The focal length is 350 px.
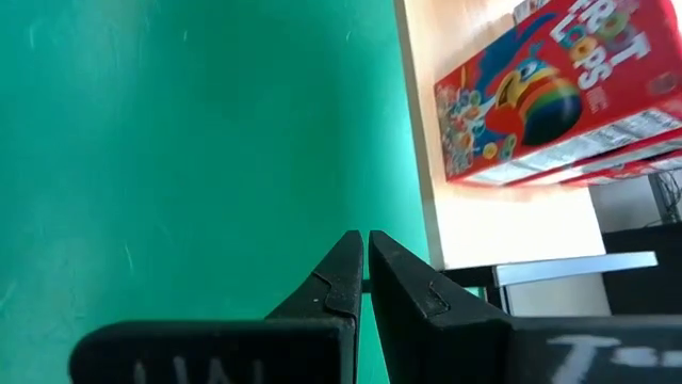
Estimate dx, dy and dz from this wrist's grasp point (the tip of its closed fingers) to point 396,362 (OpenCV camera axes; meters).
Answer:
(0.002, 0.019, -0.033)

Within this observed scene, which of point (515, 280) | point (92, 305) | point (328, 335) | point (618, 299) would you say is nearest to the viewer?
point (328, 335)

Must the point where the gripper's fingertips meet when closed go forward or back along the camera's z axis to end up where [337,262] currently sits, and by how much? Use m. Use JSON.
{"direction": "back", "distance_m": 0.028}

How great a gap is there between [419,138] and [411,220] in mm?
183

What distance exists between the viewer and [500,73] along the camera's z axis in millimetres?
197

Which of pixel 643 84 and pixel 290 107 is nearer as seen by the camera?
pixel 643 84

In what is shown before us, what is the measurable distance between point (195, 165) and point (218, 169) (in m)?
0.019

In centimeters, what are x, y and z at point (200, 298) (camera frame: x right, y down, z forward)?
(-10.6, 8.4, 26.7)

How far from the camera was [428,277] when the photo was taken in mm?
73

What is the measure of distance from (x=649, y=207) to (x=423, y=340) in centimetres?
323.1

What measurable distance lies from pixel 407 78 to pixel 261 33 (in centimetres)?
19.2

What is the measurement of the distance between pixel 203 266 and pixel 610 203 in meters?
2.989

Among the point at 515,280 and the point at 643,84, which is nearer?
the point at 643,84

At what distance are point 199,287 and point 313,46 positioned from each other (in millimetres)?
278

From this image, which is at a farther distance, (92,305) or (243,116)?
(243,116)

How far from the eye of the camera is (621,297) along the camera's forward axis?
201.7 cm

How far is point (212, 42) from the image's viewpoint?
1.076 ft

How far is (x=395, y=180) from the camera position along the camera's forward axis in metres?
0.399

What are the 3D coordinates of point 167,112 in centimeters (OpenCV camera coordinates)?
(-14.3, -6.5, 29.0)

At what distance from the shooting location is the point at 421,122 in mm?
229

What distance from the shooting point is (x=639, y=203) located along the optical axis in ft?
8.144

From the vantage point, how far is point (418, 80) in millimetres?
236

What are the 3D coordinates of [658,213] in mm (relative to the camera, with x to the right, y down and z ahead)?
(2219, 166, 2375)

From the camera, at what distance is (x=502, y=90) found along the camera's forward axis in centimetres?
19.4

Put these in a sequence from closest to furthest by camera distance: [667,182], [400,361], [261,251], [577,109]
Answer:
[400,361]
[577,109]
[261,251]
[667,182]

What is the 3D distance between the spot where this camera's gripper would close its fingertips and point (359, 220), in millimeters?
251

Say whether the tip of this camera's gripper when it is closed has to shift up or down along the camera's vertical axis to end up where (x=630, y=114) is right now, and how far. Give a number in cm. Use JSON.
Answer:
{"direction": "up", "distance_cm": 5.0}
